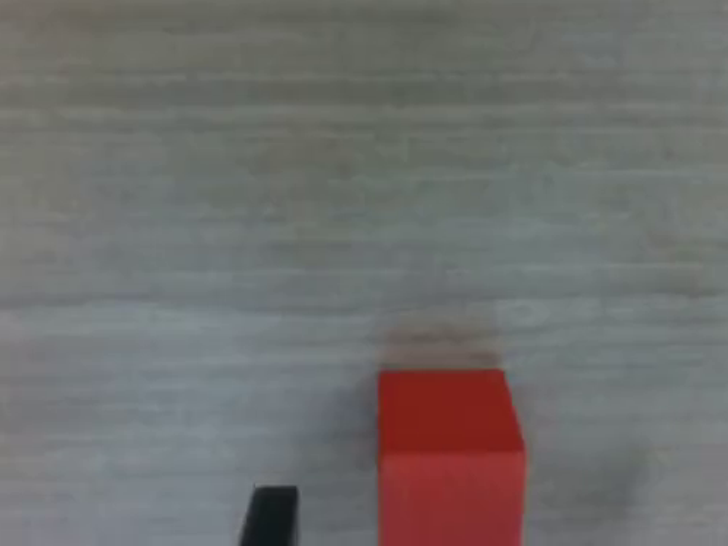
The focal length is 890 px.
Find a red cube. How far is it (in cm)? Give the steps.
Location: (451, 444)
Endpoints: (380, 457), (525, 457)
Span in pixels = 525 − 380 = 145 px
Physical span ≈ 2.5 cm
Distance from the camera = focal length × physical span ÷ span in pixels = 890 × 2.5 ÷ 145 = 15.3 cm
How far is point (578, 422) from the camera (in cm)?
17.9
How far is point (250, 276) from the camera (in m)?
0.165
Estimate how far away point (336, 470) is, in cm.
18.3
